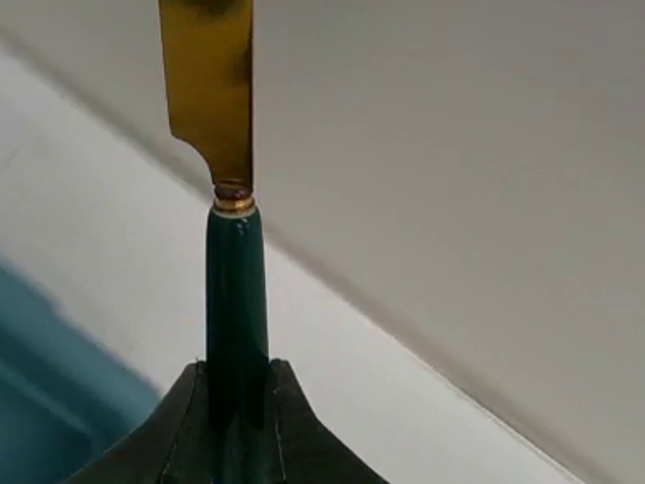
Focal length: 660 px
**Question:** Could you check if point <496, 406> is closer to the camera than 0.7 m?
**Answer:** yes

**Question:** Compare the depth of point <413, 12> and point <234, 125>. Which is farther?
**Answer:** point <413, 12>

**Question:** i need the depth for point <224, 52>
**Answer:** 0.102 m

